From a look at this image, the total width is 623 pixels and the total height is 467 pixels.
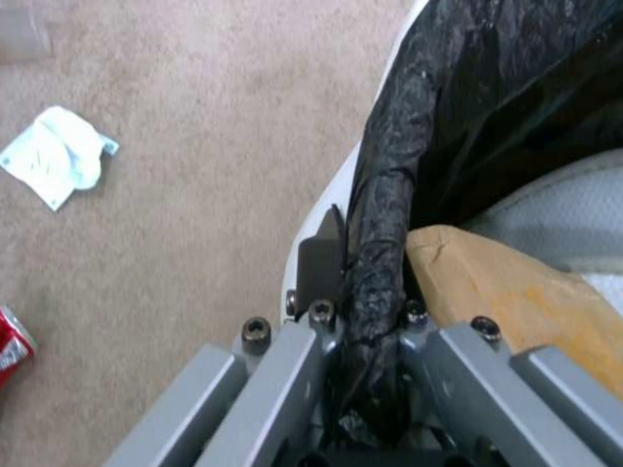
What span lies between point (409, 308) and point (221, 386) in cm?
5.6

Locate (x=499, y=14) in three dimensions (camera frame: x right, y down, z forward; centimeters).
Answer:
(6.5, -5.7, 11.3)

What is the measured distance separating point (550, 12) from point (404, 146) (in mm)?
64

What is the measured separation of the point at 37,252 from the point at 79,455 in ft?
0.619

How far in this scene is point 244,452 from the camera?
0.199 ft

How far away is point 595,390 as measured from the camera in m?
0.068

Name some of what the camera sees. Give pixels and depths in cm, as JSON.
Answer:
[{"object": "crumpled tissue", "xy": [55, 156], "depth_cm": 42.8}]

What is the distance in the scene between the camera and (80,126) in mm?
443

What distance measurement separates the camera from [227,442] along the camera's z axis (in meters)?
0.062

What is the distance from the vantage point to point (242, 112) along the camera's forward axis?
1.745 ft

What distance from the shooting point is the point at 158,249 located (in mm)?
431

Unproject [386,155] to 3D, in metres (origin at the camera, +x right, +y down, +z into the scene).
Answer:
(0.024, -0.019, 0.108)

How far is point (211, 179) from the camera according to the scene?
0.481 metres

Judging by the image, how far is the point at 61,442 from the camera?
0.344 metres

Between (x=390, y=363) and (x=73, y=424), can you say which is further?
(x=73, y=424)

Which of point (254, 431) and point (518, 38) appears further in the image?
point (518, 38)

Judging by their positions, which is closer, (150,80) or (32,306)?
(32,306)

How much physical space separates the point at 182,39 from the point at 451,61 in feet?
1.826
